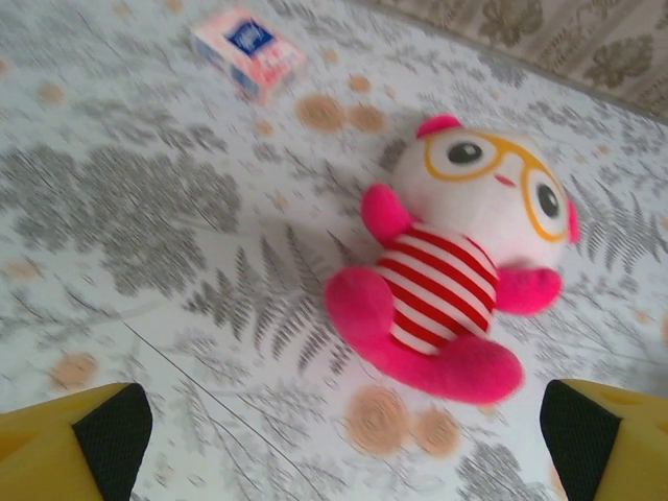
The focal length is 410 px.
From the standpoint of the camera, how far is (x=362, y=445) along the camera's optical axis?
0.800ft

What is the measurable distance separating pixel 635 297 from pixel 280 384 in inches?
12.47

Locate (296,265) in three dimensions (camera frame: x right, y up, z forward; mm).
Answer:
(-28, -10, 279)

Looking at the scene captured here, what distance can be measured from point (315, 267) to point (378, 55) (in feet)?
0.752

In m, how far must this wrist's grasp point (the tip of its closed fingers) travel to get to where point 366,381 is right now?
0.174

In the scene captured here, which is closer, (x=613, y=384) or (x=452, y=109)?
(x=613, y=384)

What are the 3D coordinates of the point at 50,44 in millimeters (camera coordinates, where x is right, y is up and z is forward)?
(-210, 151, 295)

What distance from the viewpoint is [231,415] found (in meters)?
0.231

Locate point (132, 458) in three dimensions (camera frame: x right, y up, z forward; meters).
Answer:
(-0.044, -0.045, 0.087)

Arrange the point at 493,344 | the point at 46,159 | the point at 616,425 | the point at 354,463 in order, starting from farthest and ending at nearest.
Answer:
the point at 46,159 > the point at 354,463 > the point at 493,344 > the point at 616,425

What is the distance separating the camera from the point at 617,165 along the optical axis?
0.419 metres

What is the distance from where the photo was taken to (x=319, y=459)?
23.5 cm

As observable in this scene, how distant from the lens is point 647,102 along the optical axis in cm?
48.9

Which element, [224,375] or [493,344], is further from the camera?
[224,375]

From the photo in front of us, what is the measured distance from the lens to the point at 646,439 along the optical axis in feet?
0.206

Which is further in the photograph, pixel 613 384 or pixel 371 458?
pixel 613 384

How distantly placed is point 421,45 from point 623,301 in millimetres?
306

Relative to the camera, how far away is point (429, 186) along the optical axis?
256mm

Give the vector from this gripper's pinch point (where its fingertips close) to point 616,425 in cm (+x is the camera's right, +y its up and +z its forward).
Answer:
(4.6, 0.5, -2.5)

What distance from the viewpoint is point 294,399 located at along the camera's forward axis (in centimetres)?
24.4

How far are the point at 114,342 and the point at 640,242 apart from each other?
44.6 centimetres

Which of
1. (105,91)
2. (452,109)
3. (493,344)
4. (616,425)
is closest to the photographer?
(616,425)

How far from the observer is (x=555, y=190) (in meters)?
0.259

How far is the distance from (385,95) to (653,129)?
13.17 inches

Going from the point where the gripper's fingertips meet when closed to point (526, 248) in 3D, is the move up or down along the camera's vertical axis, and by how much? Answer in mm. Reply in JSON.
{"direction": "up", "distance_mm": 36}

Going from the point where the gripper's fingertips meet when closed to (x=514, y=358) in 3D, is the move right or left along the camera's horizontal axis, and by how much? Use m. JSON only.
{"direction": "right", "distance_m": 0.085}

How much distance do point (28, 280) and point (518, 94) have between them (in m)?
0.446
